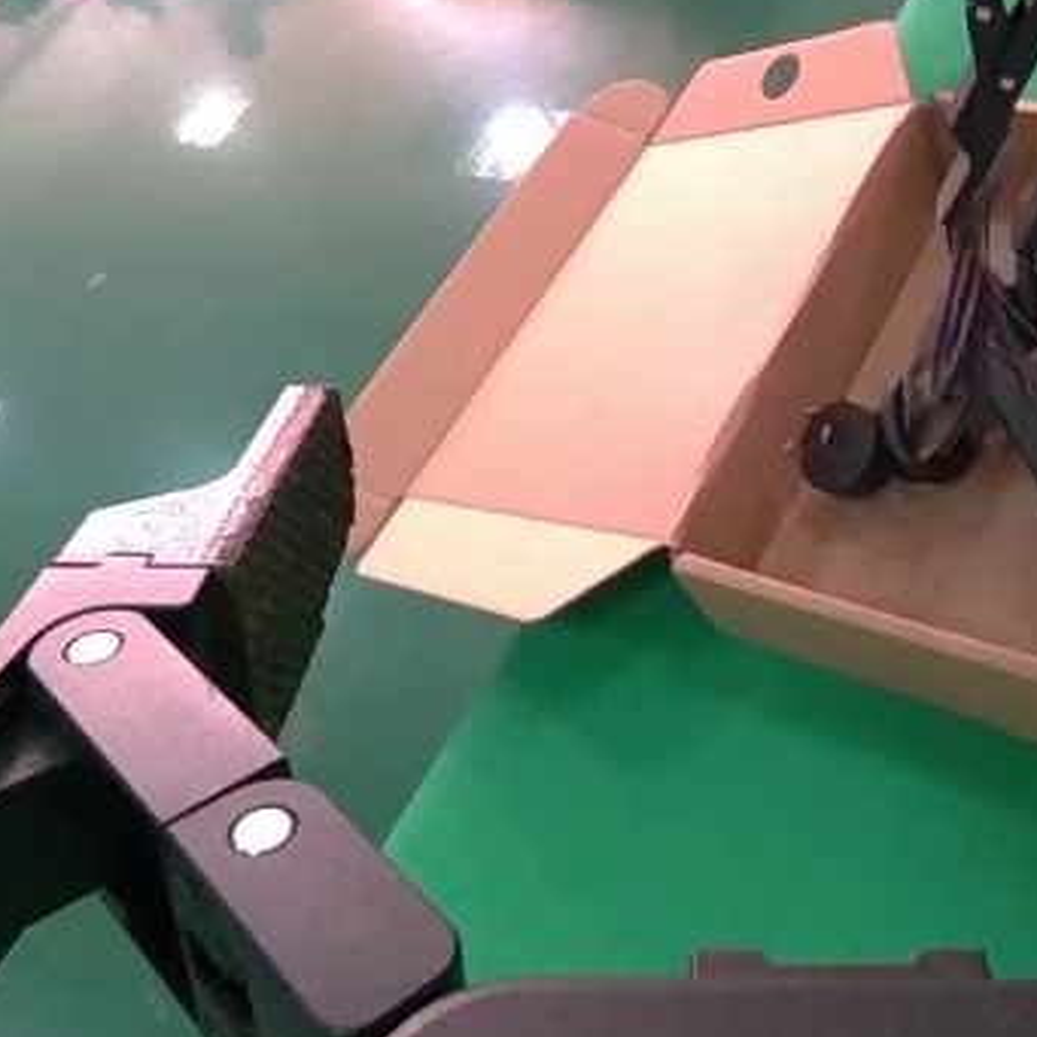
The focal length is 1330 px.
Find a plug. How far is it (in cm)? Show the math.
Pixel: (834, 442)
Endpoints: (826, 404), (857, 496)
Size in pixels = √((857 − 826)² + (496 − 404)²) = 97 px
Real size ≈ 3.7 cm
Depth = focal length × real size / size in pixels = 1330 × 3.7 / 97 = 50.7 cm
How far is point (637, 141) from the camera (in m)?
0.695
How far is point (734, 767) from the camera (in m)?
0.469
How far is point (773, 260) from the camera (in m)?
0.584
